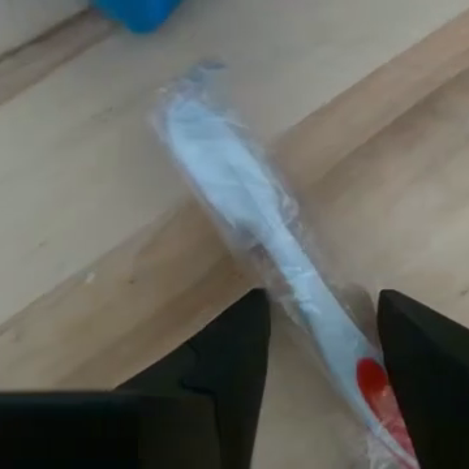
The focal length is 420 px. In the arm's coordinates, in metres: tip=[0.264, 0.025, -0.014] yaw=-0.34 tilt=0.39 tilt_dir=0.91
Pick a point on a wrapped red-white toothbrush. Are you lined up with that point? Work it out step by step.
Wrapped red-white toothbrush: at (272, 248)
Going straight down, the gripper lands at: (326, 312)
Error right in the picture ≈ -0.015 m
Error up in the picture ≈ 0.017 m
Picture right, in the arm's axes = (cos(yaw), sin(yaw)) = (cos(-0.34), sin(-0.34)) = (0.943, -0.333)
Picture up, in the arm's axes = (-sin(yaw), cos(yaw)) = (0.333, 0.943)
Move = error right × picture right + error up × picture up = -0.015 × (0.943, -0.333) + 0.017 × (0.333, 0.943) = (-0.008, 0.021) m
Goal = tip + move = (0.264, 0.025) + (-0.008, 0.021) = (0.256, 0.046) m
Distance to move = √((-0.008)² + 0.021²) = 0.022 m
Lined up (within 0.02 m)? 0.022 ≥ 0.02, so no
